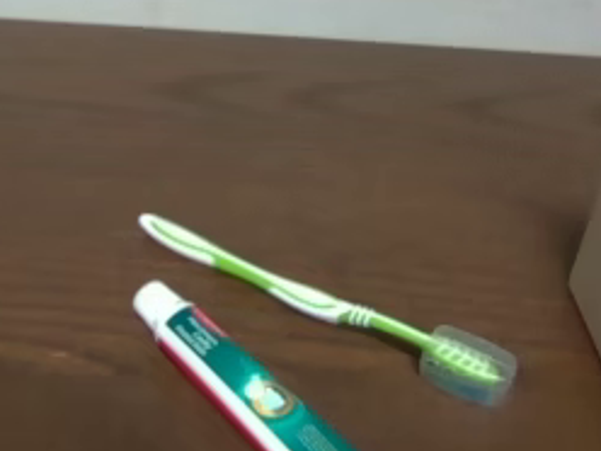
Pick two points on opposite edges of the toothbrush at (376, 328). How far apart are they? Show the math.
Real span ~ 17.8 cm
Endpoints: (149, 233), (504, 382)
Apparent span = sqrt((504 - 149)**2 + (382 - 233)**2) = 385 px
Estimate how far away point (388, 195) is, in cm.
44.5
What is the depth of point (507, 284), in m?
0.39
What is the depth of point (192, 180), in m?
0.44
